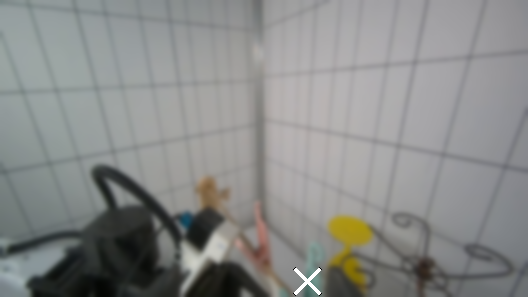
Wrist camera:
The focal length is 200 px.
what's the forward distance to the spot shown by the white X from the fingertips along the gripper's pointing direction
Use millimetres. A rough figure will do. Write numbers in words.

Forty-four millimetres

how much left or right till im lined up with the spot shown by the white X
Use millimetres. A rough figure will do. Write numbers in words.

Right by forty-four millimetres

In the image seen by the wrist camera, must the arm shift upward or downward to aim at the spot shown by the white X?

Down

